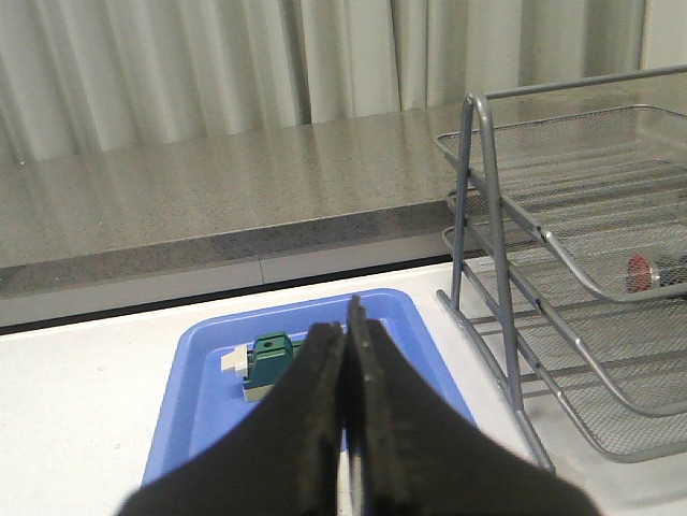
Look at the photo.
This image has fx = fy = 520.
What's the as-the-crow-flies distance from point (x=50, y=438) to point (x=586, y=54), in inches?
52
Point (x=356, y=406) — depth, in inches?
4
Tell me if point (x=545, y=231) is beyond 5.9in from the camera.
Yes
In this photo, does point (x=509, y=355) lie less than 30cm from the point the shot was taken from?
No
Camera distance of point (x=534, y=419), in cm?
46
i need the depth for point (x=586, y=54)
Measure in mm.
1288
